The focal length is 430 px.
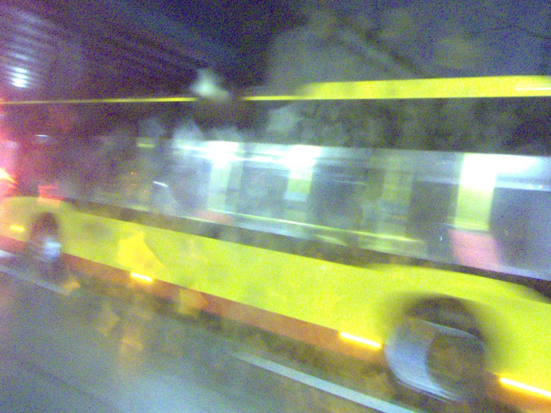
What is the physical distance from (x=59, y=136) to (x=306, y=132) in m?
4.32

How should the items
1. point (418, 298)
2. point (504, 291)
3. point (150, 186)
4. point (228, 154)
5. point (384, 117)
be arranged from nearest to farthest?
point (504, 291) < point (418, 298) < point (384, 117) < point (228, 154) < point (150, 186)

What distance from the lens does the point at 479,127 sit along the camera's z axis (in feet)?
12.8

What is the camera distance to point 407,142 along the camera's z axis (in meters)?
4.17

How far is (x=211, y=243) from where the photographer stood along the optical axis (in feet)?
17.0

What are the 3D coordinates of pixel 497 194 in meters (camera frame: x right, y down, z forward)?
(1.88, -0.10, 3.83)

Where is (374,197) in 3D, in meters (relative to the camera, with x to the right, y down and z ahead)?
(0.97, -0.09, 4.38)

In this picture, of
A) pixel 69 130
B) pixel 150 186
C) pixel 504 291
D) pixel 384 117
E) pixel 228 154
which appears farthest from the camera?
pixel 150 186

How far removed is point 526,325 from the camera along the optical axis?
3.62 metres

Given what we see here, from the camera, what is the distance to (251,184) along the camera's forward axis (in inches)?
193

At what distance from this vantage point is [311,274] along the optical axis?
4542 mm

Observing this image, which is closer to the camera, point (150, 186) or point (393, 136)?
point (393, 136)

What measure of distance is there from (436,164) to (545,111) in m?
2.32

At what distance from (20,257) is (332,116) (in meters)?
5.67

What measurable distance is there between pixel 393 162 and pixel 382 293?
62.3 inches

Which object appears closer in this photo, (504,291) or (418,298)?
(504,291)

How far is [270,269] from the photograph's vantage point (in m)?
4.77

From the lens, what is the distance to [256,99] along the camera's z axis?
16.8ft

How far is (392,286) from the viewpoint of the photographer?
4131 mm

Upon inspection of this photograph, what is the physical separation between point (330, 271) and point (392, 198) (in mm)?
1252

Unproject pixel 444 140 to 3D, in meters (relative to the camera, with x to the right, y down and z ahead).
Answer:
(1.53, -0.58, 4.08)

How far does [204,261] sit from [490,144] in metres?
3.23

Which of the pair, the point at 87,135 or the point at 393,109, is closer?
the point at 393,109
